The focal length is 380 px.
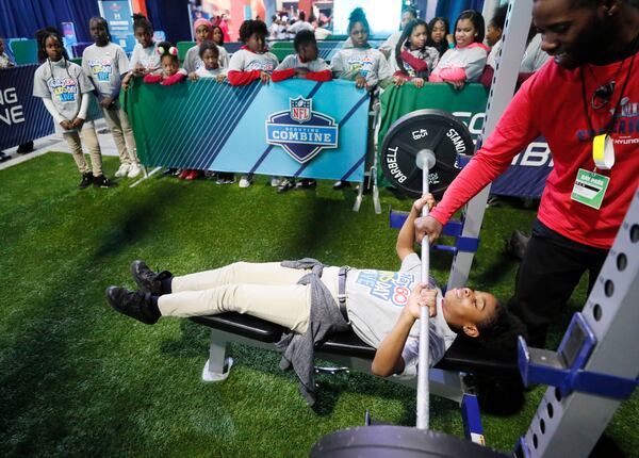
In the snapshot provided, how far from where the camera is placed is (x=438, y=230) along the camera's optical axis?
1.48 meters

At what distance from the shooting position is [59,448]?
169 centimetres

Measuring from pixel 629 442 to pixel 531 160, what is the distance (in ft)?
7.87

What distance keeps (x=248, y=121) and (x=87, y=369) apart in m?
2.66

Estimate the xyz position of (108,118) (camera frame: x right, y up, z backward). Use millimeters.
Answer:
(-2396, 1250, -4340)

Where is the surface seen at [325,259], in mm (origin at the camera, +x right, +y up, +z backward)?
(45, -235, -2965)

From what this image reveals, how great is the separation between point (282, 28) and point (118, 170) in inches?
410

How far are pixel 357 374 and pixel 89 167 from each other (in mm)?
4305

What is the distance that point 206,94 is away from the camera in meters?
3.92

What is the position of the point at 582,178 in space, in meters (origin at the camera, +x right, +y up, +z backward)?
(0.83, 0.16, -1.21)

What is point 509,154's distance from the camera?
1384 mm

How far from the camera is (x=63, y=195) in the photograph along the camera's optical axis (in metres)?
4.02

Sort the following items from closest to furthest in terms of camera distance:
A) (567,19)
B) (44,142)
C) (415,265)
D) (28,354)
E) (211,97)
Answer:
(567,19) → (415,265) → (28,354) → (211,97) → (44,142)

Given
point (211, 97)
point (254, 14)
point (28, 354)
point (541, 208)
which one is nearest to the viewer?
point (541, 208)

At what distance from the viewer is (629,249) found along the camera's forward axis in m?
0.72

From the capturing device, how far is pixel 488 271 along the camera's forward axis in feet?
9.30

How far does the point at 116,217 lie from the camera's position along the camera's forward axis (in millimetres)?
3604

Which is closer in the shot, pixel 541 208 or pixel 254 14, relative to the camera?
pixel 541 208

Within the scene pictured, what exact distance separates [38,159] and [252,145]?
3164 mm

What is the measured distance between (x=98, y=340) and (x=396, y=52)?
3.79m

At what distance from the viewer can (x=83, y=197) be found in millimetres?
3975

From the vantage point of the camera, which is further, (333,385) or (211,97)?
(211,97)

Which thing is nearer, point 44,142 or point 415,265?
point 415,265
